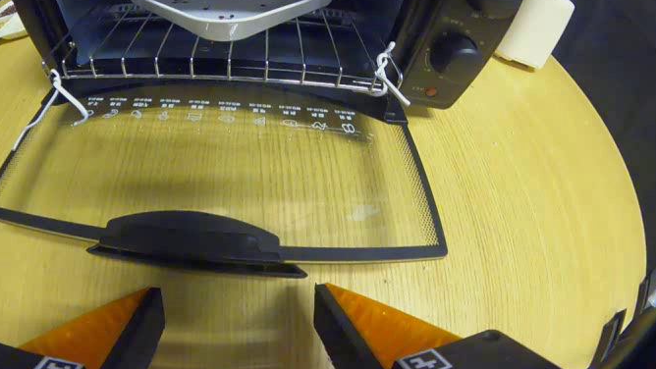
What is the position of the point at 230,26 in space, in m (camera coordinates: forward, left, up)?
(0.167, 0.054, 0.110)

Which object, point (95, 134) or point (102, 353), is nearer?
point (102, 353)

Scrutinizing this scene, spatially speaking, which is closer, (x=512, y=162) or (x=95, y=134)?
(x=95, y=134)

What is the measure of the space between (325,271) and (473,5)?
0.677 ft

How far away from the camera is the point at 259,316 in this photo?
16.0cm

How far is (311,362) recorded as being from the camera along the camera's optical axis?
15.2 cm

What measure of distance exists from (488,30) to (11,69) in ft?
1.501

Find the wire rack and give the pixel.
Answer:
[210,60]

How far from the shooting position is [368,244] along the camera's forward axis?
198 mm

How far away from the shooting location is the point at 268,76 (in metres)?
0.203

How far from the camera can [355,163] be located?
23.1 centimetres

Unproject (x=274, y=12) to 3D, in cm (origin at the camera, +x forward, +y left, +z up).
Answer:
(17.9, 2.8, 12.7)

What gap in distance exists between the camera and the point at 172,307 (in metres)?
0.149

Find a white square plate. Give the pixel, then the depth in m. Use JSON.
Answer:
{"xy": [232, 7], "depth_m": 0.175}

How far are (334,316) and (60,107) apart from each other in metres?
0.269

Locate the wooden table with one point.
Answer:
(534, 190)

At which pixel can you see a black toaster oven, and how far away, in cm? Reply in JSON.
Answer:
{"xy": [466, 19], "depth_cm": 17.0}

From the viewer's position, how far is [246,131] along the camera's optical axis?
0.222 metres

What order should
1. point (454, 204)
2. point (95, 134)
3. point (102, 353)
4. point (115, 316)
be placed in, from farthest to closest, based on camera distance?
point (454, 204) → point (95, 134) → point (115, 316) → point (102, 353)

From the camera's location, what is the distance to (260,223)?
0.186 meters

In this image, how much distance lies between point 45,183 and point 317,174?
19.2 cm
